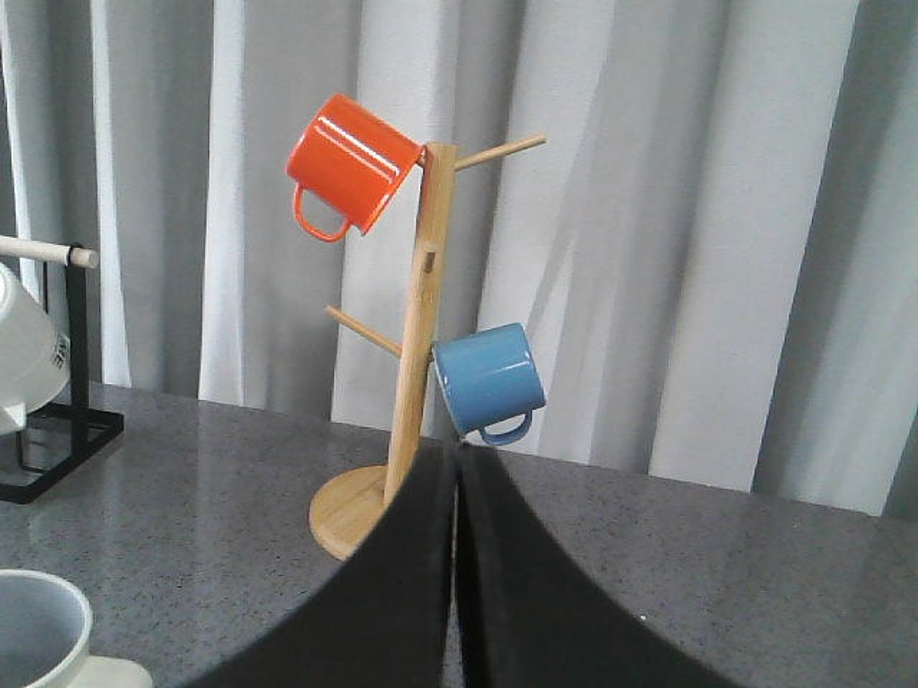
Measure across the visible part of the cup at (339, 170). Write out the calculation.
Actual span ~ 6.7 cm
Edges: (299, 142), (386, 204)
Span in the image = sqrt((386 - 299)**2 + (204 - 142)**2) = 107 px
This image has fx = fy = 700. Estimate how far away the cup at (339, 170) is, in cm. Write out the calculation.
Distance = focal length * actual span / span in the image = 700 * 6.7 / 107 = 43.8 cm
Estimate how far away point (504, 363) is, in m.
0.495
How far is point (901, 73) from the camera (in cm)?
56.7
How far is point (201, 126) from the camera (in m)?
0.662
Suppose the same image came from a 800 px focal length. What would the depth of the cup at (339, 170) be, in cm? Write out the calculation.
Distance = focal length * actual span / span in the image = 800 * 6.7 / 107 = 50.1 cm
